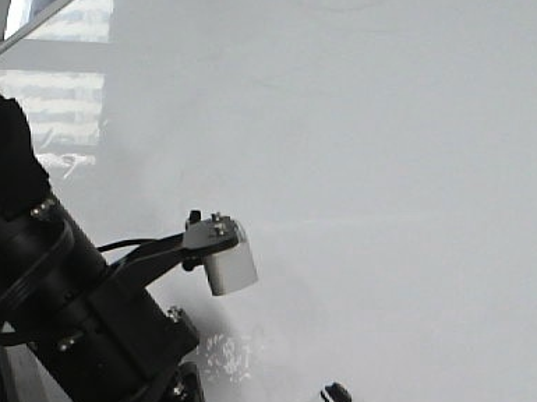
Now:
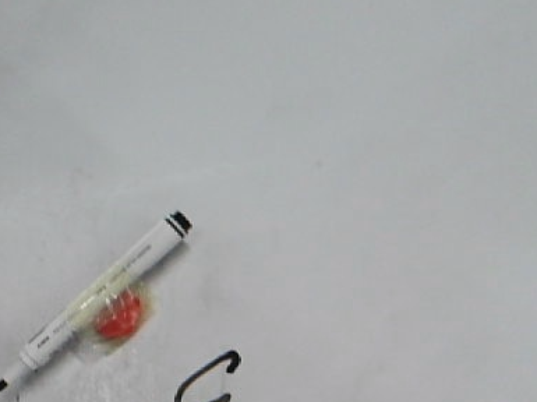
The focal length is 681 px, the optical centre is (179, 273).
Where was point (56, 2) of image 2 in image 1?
[260, 127]
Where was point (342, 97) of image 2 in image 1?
out of view
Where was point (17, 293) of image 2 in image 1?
out of view
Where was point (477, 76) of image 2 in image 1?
out of view
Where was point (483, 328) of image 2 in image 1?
out of view
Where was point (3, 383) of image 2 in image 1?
out of view
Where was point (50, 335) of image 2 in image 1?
out of view
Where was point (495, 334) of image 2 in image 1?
out of view
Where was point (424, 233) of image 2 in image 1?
out of view
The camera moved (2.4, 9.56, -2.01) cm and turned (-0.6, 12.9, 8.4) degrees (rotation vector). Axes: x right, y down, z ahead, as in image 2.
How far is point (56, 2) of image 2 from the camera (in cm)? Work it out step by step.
In image 1: (260, 127)
Lens distortion: small
With the camera's turn undone = (260, 127) rotated by (0.6, -12.9, -8.4) degrees = (84, 120)
Disparity in y = 120 - 2 = 118 px
Pixels from centre = 120 - 273 = -153 px
Depth = (focal length × move down - pixels from centre × move ahead) / disparity = (681 × 9.56 - (-153) × (-2.01)) / 118 = (6510.36 - 307.53) / 118 = 6202.83 / 118 = 52.6 cm
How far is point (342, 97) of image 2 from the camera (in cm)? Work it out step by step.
In image 1: out of view, so can't triangulate
Estimated depth ≈ 38.7 cm
